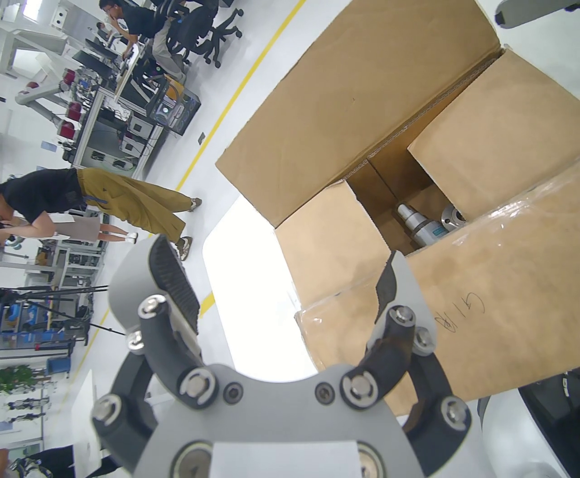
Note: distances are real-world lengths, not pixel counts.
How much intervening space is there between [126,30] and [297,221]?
386.4 cm

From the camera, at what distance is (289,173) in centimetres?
28.9

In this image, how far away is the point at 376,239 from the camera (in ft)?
0.741

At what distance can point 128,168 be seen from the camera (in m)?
3.138

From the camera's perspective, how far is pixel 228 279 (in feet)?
2.037

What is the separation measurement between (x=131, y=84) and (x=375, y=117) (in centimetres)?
322.1

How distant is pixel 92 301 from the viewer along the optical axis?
13.678 ft

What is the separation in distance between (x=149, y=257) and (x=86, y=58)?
3.383 meters

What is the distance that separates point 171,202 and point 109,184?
0.504 m

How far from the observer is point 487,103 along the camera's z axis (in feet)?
0.613

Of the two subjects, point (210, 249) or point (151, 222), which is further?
point (151, 222)

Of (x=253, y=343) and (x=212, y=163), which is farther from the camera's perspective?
(x=212, y=163)

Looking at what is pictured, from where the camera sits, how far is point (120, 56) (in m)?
2.476

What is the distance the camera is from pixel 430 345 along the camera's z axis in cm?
7.8

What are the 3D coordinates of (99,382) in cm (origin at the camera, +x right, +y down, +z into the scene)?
(-276.8, 214.6, 304.7)

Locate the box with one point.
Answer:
(362, 91)

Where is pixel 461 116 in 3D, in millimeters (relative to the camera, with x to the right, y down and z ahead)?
(180, -126, 205)

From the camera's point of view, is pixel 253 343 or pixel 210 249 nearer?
pixel 253 343
